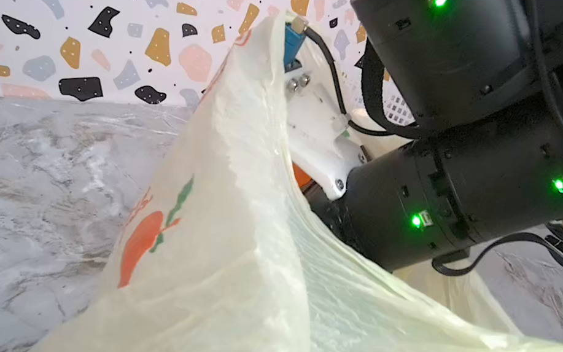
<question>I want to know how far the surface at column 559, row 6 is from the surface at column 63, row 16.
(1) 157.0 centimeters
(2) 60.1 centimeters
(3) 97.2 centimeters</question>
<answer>2</answer>
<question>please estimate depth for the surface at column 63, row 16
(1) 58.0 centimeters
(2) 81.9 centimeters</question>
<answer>1</answer>
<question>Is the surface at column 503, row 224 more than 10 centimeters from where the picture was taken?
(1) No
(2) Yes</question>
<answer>2</answer>
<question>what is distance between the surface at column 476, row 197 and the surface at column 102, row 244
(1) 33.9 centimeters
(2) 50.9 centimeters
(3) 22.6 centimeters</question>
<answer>1</answer>
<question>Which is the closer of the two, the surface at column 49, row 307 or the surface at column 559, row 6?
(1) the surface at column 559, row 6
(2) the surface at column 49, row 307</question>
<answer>1</answer>
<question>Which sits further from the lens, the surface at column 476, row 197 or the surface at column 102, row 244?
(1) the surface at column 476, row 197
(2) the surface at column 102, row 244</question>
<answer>2</answer>
